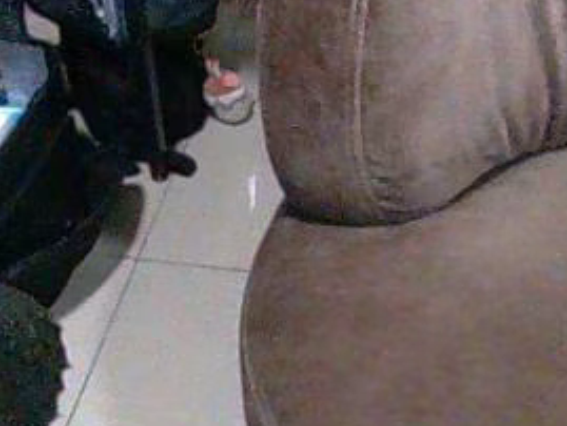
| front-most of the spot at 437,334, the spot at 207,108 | The spot at 437,334 |
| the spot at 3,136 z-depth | 1.04 m |
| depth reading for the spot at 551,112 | 0.70 m |
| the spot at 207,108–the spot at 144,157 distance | 0.16 m |
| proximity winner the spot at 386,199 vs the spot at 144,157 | The spot at 386,199 |
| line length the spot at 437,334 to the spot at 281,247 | 0.16 m |
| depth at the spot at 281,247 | 0.68 m |
